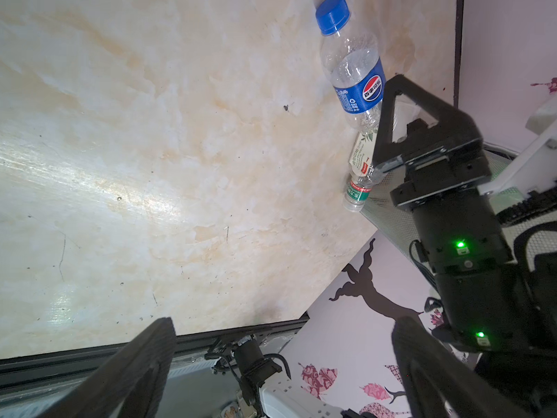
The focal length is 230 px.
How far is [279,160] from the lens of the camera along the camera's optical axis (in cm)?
33.0

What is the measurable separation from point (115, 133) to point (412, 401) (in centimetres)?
25.8

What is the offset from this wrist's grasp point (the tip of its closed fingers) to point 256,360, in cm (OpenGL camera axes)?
(-5.2, -29.0, -47.7)

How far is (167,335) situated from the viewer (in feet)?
0.308

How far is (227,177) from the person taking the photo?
11.72 inches

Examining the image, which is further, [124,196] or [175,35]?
[124,196]

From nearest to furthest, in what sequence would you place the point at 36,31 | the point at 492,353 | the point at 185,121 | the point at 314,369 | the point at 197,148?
the point at 36,31 < the point at 492,353 < the point at 185,121 < the point at 197,148 < the point at 314,369

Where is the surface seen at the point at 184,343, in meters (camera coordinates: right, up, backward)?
(-0.186, -0.247, -0.474)

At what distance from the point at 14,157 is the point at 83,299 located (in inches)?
7.09

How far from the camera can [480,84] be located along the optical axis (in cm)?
50.3

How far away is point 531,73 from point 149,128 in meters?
0.646

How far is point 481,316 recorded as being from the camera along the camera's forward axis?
16.7cm

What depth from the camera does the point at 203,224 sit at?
1.059 feet

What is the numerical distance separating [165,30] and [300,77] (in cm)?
14.8

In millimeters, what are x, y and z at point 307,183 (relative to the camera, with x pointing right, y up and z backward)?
(50, 41, -397)

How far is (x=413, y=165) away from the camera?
0.571ft

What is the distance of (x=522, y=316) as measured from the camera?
15.8cm

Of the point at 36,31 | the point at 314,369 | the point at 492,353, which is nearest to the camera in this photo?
the point at 36,31

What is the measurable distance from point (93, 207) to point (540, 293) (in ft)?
1.186

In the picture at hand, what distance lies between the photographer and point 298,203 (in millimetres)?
418

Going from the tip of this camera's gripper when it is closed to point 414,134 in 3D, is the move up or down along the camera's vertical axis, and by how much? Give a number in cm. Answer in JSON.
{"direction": "up", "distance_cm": 9.8}

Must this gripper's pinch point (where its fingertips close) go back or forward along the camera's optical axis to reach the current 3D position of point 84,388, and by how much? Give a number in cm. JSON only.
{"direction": "back", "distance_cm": 3.5}

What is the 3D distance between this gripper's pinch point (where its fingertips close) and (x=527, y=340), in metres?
0.177

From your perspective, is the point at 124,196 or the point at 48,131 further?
the point at 124,196

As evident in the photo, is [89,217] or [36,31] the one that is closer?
[36,31]

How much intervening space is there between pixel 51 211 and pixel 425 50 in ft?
1.744

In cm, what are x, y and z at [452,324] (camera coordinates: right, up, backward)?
(13.8, -8.5, -18.6)
